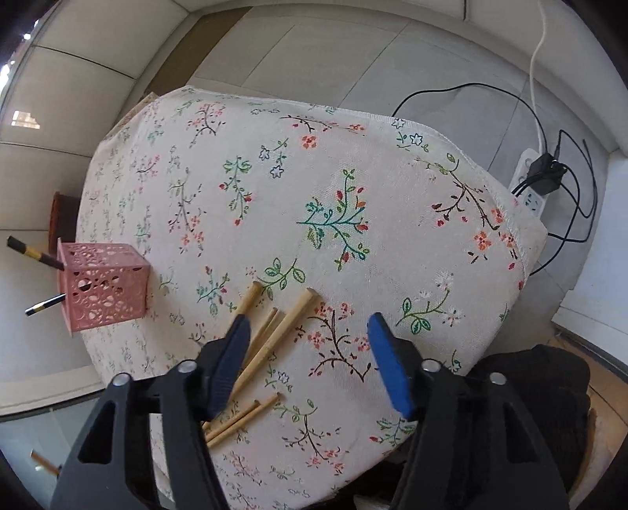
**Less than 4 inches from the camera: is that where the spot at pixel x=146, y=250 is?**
No.

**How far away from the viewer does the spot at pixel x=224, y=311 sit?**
177 millimetres.

